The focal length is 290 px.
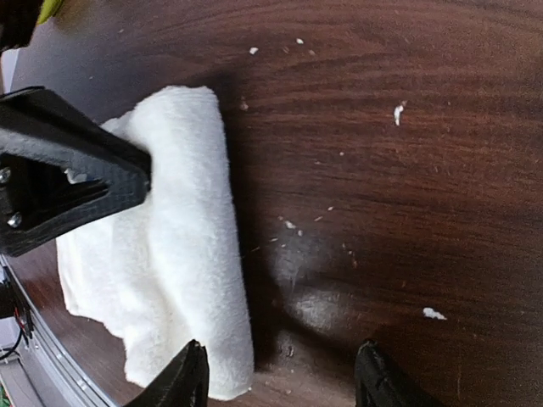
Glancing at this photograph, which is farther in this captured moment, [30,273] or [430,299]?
[30,273]

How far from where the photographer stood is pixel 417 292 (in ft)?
0.28

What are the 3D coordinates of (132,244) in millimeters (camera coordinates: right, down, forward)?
(-66, 20, 121)

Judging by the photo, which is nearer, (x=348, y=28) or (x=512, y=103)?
(x=512, y=103)

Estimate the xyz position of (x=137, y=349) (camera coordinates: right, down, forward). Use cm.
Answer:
(-7.0, 7.5, 12.1)

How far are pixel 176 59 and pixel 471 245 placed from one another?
157mm

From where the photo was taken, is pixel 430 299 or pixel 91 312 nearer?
pixel 430 299

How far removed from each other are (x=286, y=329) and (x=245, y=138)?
0.08 m

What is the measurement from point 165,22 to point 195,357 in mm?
173

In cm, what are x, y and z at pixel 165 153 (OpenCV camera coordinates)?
(-4.1, -1.8, 10.2)

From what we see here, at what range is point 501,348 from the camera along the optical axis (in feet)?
0.23

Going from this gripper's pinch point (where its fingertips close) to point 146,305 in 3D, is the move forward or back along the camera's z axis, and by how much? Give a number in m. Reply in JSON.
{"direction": "forward", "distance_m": 0.027}

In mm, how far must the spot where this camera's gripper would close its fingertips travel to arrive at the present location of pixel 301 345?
17

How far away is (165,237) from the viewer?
10.3 centimetres

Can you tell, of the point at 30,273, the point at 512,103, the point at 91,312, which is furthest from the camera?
the point at 30,273

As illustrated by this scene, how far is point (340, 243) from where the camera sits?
9.8cm

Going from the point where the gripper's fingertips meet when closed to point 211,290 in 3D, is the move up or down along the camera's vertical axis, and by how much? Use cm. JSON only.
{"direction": "up", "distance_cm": 2.2}

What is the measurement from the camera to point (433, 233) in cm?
8.3

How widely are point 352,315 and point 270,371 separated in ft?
0.16

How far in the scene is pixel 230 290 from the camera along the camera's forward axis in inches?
4.04

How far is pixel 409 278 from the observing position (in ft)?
0.28

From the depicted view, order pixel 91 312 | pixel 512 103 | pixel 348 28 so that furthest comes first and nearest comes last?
pixel 91 312, pixel 348 28, pixel 512 103

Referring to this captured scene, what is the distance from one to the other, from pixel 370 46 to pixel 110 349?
0.26 meters

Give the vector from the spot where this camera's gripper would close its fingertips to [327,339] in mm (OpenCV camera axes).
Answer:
(18, -2, 9)

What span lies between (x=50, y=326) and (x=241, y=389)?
335 mm

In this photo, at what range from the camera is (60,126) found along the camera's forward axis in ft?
0.32

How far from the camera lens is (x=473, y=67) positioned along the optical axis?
73mm
